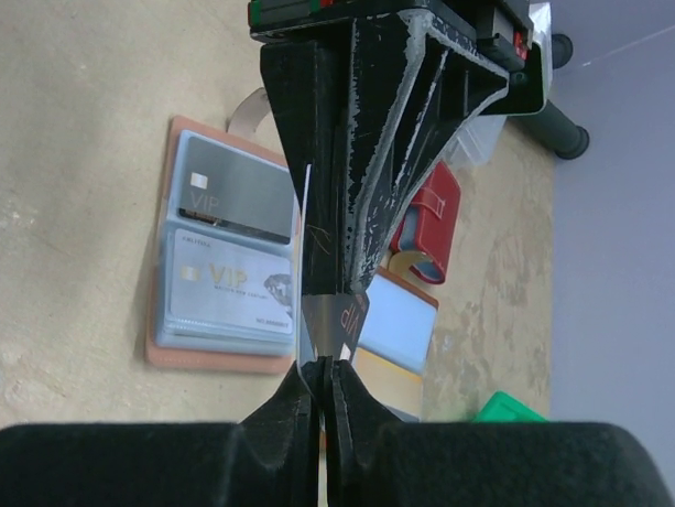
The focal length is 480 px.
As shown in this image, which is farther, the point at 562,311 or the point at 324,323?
the point at 562,311

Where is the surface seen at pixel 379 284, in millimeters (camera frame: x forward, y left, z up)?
(402, -35, -26)

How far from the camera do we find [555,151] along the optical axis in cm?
75.4

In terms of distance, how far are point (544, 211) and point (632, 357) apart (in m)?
0.235

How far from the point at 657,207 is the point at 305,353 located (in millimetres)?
661

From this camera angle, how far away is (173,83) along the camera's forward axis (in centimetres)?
31.4

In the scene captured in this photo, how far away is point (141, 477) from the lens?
3.1cm

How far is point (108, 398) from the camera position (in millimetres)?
254

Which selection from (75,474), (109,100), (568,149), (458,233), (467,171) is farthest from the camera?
(568,149)

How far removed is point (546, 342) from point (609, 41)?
506 millimetres

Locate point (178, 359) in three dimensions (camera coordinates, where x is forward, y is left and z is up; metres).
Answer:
(0.280, 0.094, -0.063)

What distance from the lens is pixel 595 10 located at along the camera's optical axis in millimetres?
736

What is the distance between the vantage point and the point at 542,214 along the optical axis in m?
0.704

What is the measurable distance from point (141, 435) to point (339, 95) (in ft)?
0.423

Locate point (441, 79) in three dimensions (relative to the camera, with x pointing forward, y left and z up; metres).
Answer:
(0.159, -0.034, 0.057)

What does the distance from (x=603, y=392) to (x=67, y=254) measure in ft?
1.977

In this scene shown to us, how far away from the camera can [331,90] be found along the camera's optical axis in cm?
14.5

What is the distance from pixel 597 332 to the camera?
24.44 inches

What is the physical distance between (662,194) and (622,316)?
0.175m

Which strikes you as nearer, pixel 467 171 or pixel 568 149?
pixel 467 171

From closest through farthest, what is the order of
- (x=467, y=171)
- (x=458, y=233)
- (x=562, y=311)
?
1. (x=458, y=233)
2. (x=467, y=171)
3. (x=562, y=311)

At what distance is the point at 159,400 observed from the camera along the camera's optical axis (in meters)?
0.272

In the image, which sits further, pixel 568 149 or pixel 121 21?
pixel 568 149
